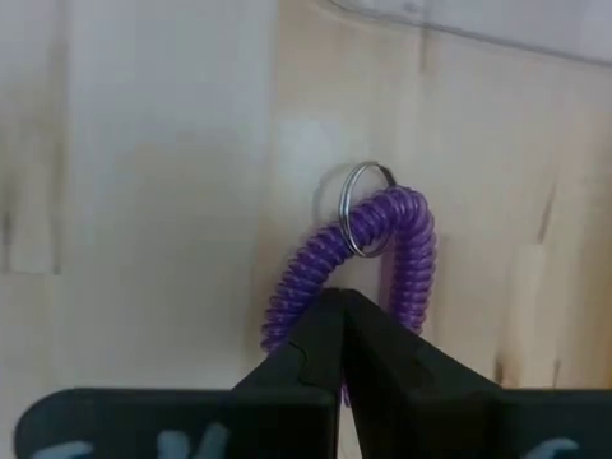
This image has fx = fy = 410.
(1) depth of the purple spring keychain located at <324, 251>
Solution: 0.098 meters
(2) The point at <305, 370> is how far from the camera?
Solution: 0.064 meters
(3) What's the length of the vector from the purple spring keychain located at <324, 251> to the point at <491, 247>?
Solution: 0.050 meters
(4) What's the distance to the point at <120, 152> from the camera position?
Solution: 0.092 meters
(5) Please report the distance between the lens and the point at <425, 37>.
Solution: 0.104 meters
(6) depth of the point at <84, 214>
Solution: 0.092 meters
(7) If I'm looking through this camera, how far away is the point at <111, 60>?
Solution: 0.089 meters
(8) How much distance separates the camera from the point at <278, 130>?
Solution: 0.099 meters
